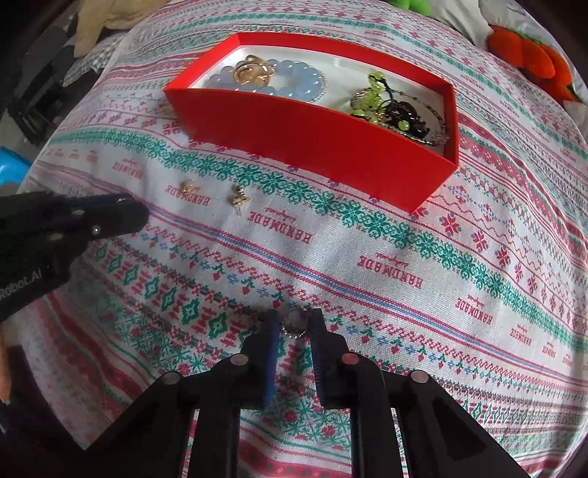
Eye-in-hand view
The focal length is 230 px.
Input: In this picture, how far from the camera is the surface at (214, 323)? Report lengths in millimetres. A rough figure will do. Write numbers in words.
Output: One hundred sixteen millimetres.
Input: What is the depth value of the surface at (283, 202)? Report lengths in millimetres. A rough figure will do. Write numbers in words.
Output: One hundred thirty-five millimetres.
Input: the surface at (384, 377) vs the surface at (428, 96), which is further away
Output: The surface at (428, 96).
Input: Estimate the camera's range to the surface at (359, 248). Report lengths in millimetres. A rough figure will do. Write numbers in words.
Output: One hundred twenty-seven millimetres.
